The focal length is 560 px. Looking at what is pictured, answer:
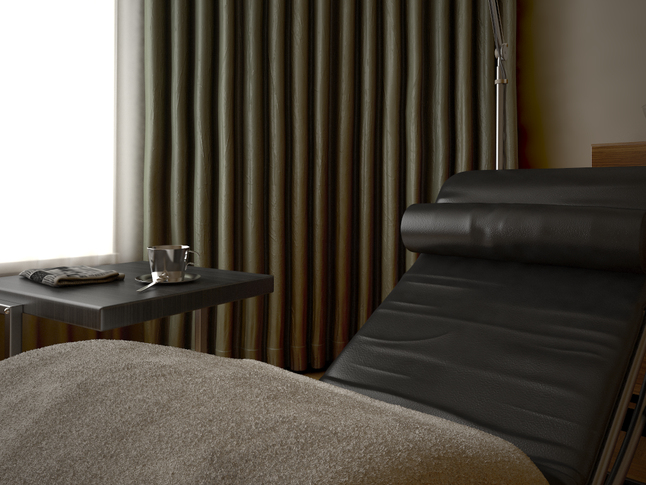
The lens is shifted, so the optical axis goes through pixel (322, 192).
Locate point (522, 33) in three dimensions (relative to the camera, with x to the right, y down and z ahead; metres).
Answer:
(0.88, -0.70, 2.46)

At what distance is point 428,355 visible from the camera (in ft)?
3.79

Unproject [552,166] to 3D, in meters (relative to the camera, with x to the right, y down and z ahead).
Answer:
(0.98, -0.11, 2.37)

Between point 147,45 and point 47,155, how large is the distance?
1.88ft

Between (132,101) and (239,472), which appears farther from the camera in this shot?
(132,101)

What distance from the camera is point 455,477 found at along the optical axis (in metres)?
0.51

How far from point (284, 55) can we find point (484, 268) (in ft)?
4.22

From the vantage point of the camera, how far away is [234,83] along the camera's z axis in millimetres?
2221

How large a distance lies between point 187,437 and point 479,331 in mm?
808

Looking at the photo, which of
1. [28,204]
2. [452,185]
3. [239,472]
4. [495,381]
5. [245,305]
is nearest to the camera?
[239,472]

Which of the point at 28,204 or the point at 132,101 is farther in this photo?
the point at 132,101

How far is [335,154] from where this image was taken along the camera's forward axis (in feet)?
7.59

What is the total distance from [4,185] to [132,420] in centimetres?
168

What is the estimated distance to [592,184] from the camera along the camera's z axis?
131cm

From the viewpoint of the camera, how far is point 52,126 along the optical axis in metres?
2.04

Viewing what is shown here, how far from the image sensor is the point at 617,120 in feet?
7.22

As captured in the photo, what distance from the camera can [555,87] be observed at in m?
2.36

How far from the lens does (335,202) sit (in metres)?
2.31

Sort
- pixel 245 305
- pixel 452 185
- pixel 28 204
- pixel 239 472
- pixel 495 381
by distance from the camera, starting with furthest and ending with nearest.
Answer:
pixel 245 305
pixel 28 204
pixel 452 185
pixel 495 381
pixel 239 472

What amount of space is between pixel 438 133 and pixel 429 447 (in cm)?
183

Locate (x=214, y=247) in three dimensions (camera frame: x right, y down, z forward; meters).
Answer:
(-0.44, 0.22, 2.24)

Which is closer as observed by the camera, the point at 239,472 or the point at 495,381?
the point at 239,472

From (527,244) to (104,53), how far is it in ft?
5.73
